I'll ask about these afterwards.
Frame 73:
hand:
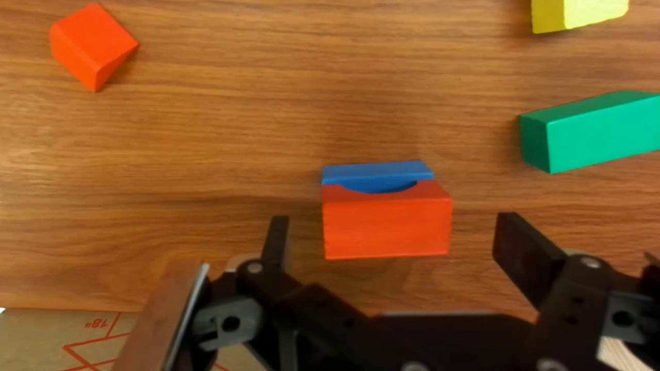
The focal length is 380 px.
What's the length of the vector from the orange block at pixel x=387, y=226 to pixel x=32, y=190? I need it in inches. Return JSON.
{"value_in": 8.7}
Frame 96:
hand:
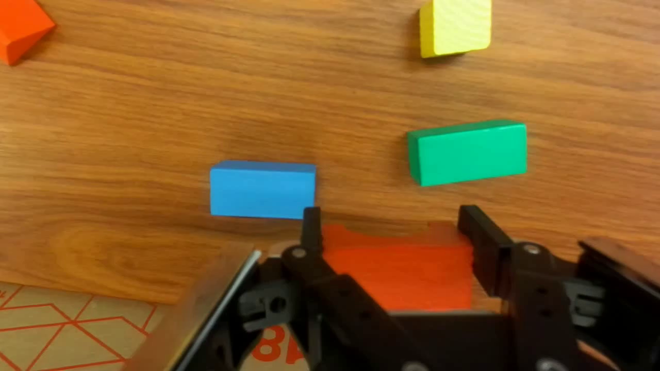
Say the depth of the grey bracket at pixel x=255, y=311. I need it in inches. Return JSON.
{"value_in": 4.5}
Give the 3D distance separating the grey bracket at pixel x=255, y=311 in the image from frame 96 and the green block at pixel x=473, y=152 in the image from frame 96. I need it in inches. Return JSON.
{"value_in": 6.1}
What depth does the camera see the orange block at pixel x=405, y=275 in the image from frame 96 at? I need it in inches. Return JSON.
{"value_in": 5.9}
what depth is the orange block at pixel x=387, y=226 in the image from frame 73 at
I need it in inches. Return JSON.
{"value_in": 7.1}
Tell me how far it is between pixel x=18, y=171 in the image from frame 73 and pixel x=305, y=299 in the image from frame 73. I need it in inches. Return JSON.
{"value_in": 9.2}
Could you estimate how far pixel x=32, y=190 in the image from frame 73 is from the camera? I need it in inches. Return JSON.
{"value_in": 9.3}
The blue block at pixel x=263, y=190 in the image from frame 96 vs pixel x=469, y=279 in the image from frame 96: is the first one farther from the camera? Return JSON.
{"value": true}
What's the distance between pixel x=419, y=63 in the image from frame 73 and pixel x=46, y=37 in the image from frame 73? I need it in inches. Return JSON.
{"value_in": 8.1}
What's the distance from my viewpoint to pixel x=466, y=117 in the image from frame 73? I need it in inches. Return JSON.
{"value_in": 8.7}
